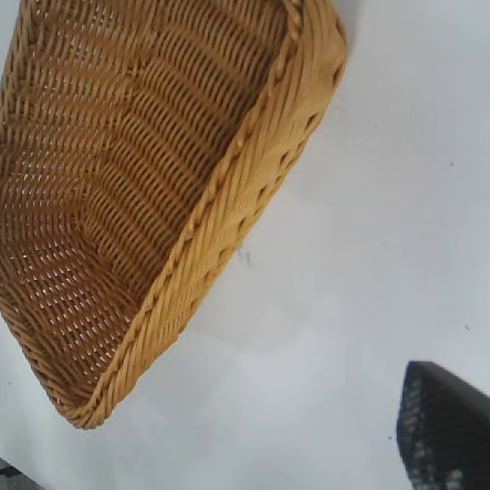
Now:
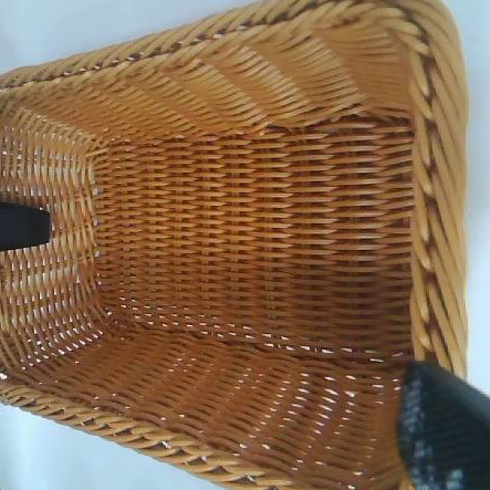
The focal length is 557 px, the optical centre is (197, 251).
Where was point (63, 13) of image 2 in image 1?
hidden
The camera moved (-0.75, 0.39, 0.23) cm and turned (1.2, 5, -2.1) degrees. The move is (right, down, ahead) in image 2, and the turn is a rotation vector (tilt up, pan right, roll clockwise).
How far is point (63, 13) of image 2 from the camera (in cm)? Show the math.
Match in image 1: hidden, so can't triangulate
Depth ≈ 39.4 cm
